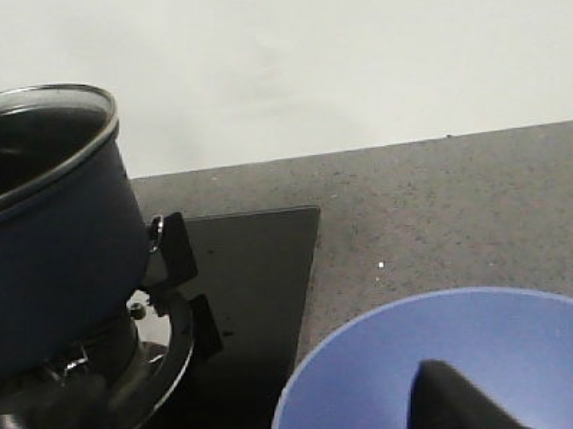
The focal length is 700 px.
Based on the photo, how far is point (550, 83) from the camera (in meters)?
0.577

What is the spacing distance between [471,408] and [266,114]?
0.538 meters

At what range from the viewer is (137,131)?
64.5 centimetres

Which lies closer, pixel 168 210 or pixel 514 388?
pixel 514 388

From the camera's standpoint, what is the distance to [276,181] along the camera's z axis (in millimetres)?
600

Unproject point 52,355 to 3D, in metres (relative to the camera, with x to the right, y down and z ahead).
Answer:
(-0.112, 0.067, 0.333)

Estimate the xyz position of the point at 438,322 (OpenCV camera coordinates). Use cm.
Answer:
(7.0, 5.0, 32.5)

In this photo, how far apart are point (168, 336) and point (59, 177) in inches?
5.87

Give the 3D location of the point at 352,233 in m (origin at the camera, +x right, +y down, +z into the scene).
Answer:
(0.047, 0.013, 0.507)

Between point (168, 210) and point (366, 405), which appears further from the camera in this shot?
point (168, 210)

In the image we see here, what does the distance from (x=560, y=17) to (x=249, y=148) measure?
27.4 centimetres

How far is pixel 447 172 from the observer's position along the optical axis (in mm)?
553

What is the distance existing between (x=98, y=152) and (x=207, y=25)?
11.18 inches

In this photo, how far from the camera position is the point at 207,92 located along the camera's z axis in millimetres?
616

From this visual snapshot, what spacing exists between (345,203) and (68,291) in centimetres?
26.7

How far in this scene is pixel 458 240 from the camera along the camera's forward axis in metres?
0.473

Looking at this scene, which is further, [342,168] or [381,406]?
[342,168]

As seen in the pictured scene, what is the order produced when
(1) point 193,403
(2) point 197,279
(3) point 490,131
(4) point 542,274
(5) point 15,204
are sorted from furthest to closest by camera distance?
(3) point 490,131, (2) point 197,279, (4) point 542,274, (1) point 193,403, (5) point 15,204

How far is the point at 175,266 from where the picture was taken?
456mm

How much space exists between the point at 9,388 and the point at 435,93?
402 millimetres

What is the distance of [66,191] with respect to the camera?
1.033 feet

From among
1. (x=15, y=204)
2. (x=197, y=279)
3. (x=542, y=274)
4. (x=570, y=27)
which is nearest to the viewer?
(x=15, y=204)

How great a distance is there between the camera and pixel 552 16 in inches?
21.65
